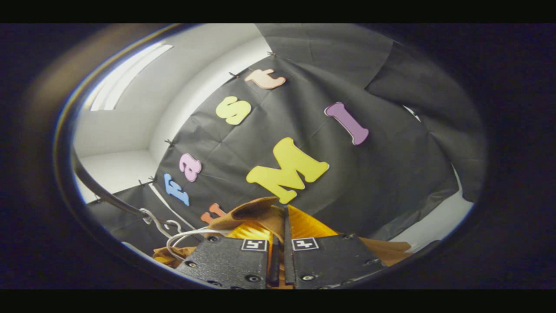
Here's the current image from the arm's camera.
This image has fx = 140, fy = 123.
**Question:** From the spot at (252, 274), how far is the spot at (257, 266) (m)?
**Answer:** Around 0.006 m.

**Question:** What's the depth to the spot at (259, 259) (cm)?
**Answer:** Depth: 6.1 cm.

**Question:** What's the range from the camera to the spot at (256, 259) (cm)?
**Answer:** The camera is 6.1 cm from the spot at (256, 259).

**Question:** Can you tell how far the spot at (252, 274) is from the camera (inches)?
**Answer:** Depth: 2.0 in.

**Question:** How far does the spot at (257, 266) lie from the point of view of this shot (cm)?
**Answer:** The camera is 5.5 cm from the spot at (257, 266).

